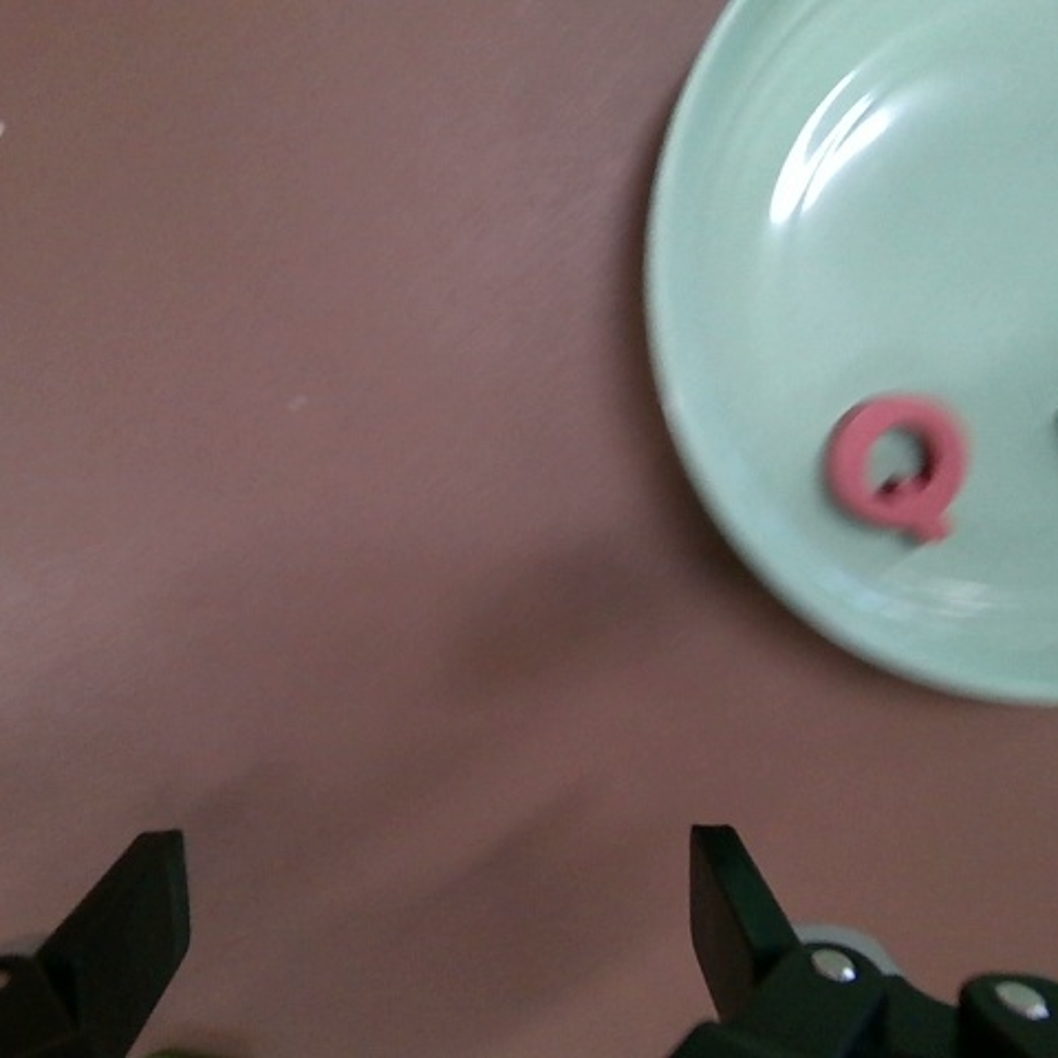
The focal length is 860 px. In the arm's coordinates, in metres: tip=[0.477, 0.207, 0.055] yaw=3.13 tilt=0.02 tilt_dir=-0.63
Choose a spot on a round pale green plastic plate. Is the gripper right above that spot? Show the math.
Round pale green plastic plate: pixel (933, 197)
Where the gripper would land: (454, 735)
Error right in the image ≈ 0.119 m
Error up in the image ≈ 0.136 m
Image right, in the arm's axes = (cos(yaw), sin(yaw)) = (cos(3.13), sin(3.13)) = (-1.000, 0.012)
Image up, in the arm's axes = (-sin(yaw), cos(yaw)) = (-0.012, -1.000)
Move = error right * image right + error up * image up = 0.119 * (-1.000, 0.012) + 0.136 * (-0.012, -1.000) = (-0.121, -0.135) m
Target = tip + move = (0.477, 0.207) + (-0.121, -0.135) = (0.356, 0.072) m
Distance to move = sqrt((-0.121)^2 + (-0.135)^2) = 0.181 m
Lined up (within 0.02 m)? 0.181 >= 0.02, so no
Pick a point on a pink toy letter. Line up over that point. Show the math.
Pink toy letter: pixel (913, 505)
Where the gripper would land: (454, 735)
Error right in the image ≈ 0.113 m
Error up in the image ≈ 0.060 m
Image right, in the arm's axes = (cos(yaw), sin(yaw)) = (cos(3.13), sin(3.13)) = (-1.000, 0.012)
Image up, in the arm's axes = (-sin(yaw), cos(yaw)) = (-0.012, -1.000)
Move = error right * image right + error up * image up = 0.113 * (-1.000, 0.012) + 0.060 * (-0.012, -1.000) = (-0.114, -0.059) m
Target = tip + move = (0.477, 0.207) + (-0.114, -0.059) = (0.363, 0.148) m
Distance to move = sqrt((-0.114)^2 + (-0.059)^2) = 0.128 m
Lined up before moving (within 0.02 m)? 0.128 >= 0.02, so no
